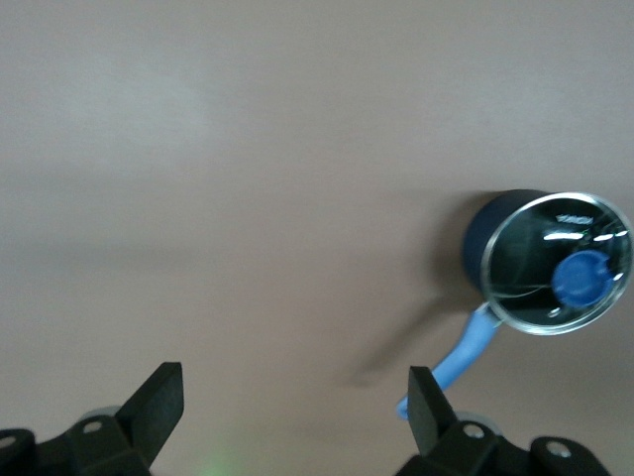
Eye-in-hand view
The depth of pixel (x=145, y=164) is 0.50 meters.
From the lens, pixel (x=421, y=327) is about 0.55 meters away.
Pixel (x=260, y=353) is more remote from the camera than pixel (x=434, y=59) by 0.10 meters.
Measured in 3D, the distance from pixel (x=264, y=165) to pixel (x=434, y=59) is 0.25 meters.
